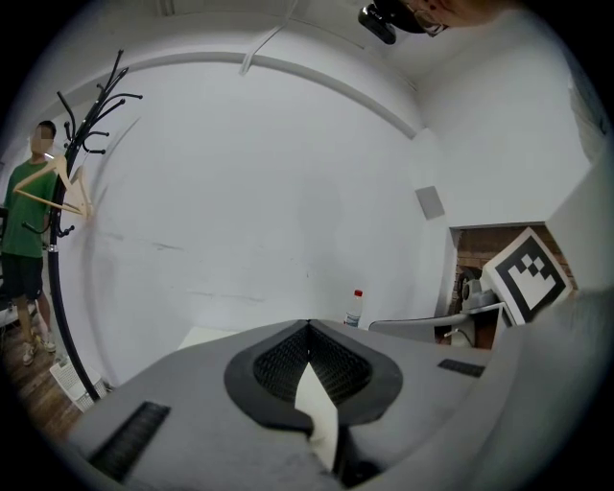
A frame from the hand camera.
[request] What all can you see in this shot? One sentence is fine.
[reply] A gripper, a coat rack with wooden hangers, a person in a green shirt, a red-capped bottle, a black and white marker board and white walls.
[request] Now find how far the surface at (x=259, y=224) is from the bottle at pixel (x=355, y=310). Reply in plain English.
[reply] Measured point to point, the bottle at pixel (x=355, y=310) and the surface at (x=259, y=224) are 53.0 centimetres apart.
[request] Report the depth value at the bottle at pixel (x=355, y=310). Reply in plain English.
[reply] As far as I can tell, the bottle at pixel (x=355, y=310) is 56.6 centimetres from the camera.
[request] Estimate depth: the surface at (x=421, y=132). Reply in plain English.
[reply] From the viewpoint of this photo, the surface at (x=421, y=132) is 80.4 centimetres away.
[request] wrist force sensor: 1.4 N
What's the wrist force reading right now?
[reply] 1.4 N
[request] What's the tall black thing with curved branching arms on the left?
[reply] A coat rack
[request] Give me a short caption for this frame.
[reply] Wrist fisheye view of a white-walled room
